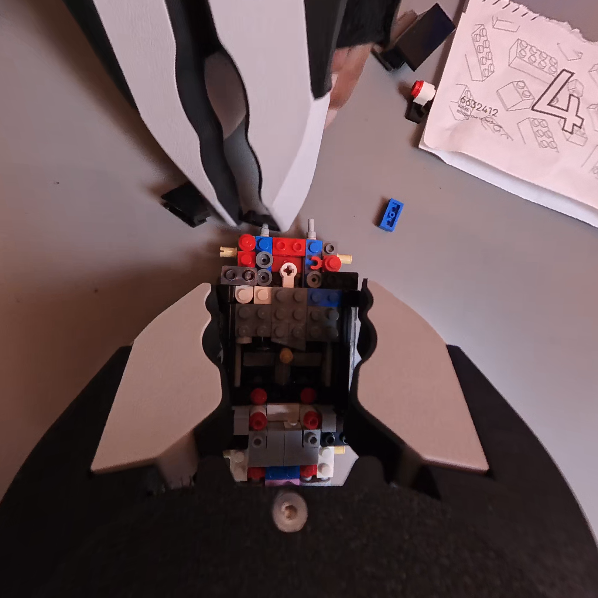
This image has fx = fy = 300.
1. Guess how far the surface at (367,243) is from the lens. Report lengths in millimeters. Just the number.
165
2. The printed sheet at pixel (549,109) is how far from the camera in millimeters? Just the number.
173
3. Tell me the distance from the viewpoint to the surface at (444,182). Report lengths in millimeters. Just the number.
172
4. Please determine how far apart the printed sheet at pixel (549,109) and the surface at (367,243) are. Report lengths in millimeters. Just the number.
128
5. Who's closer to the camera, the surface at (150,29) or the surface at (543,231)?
surface at (150,29)
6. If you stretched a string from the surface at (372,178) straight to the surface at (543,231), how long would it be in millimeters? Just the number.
109
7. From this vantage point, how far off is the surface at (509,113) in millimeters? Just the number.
172
